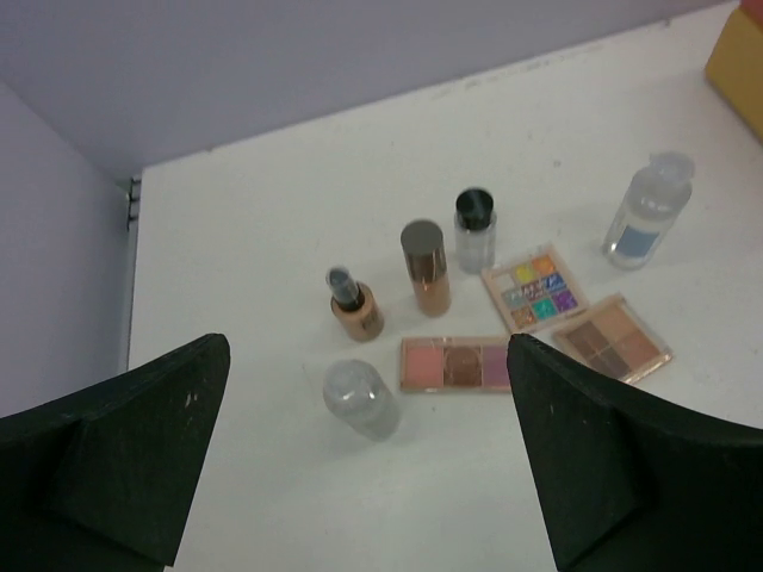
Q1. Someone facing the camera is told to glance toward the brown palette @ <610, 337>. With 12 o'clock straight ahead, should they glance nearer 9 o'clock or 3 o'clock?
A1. 9 o'clock

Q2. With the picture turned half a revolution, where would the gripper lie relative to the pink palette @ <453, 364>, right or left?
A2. Right

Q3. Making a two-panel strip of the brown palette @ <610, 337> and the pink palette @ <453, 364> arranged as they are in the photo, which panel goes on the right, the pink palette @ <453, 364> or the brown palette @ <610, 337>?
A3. The brown palette

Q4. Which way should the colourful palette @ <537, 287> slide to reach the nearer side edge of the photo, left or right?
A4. Right

